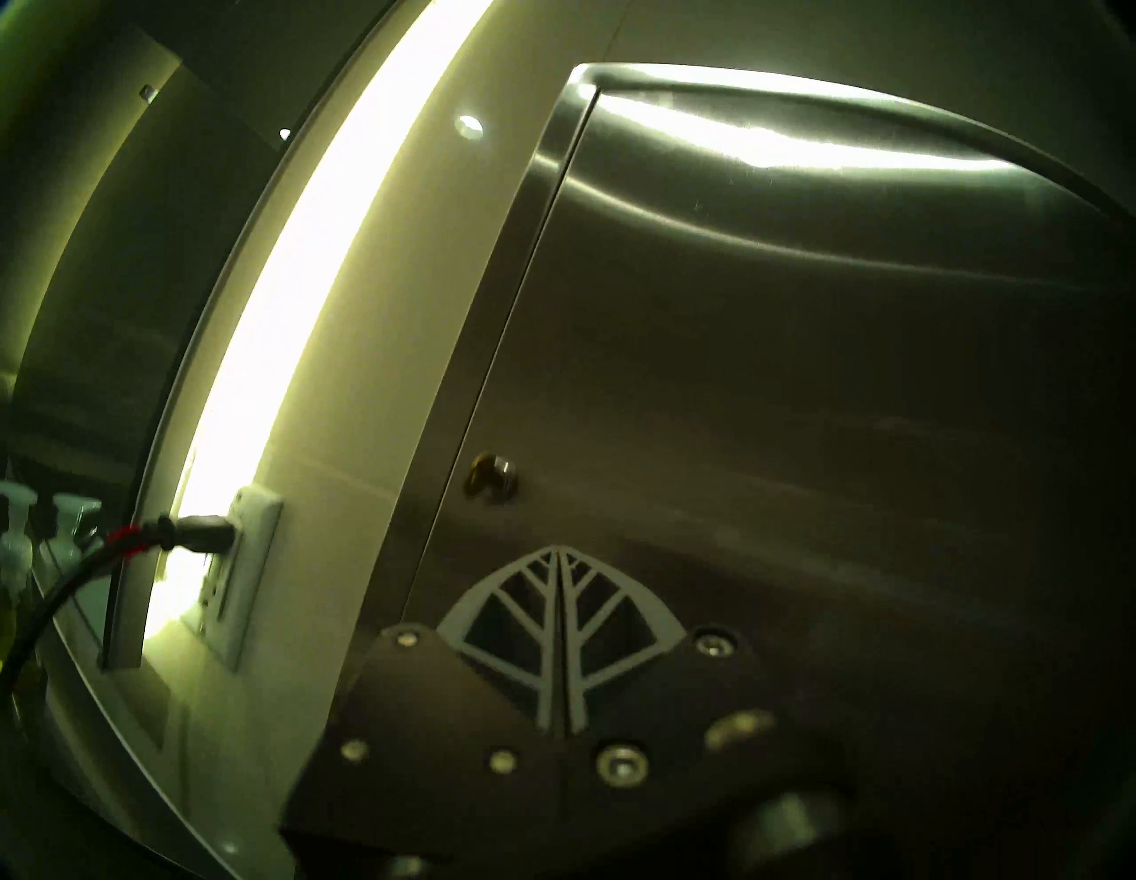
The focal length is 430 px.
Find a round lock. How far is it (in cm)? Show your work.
Position in the image: (505, 471)
Opposite edges: (468, 473), (517, 484)
Apparent size = √((517 - 468)² + (484 - 473)²) = 50 px
Real size ≈ 2.4 cm
Distance from the camera = focal length · real size / apparent size = 430 · 2.4 / 50 = 20.6 cm
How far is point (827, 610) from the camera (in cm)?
16.0
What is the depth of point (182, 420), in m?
0.235
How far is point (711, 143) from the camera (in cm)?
21.7
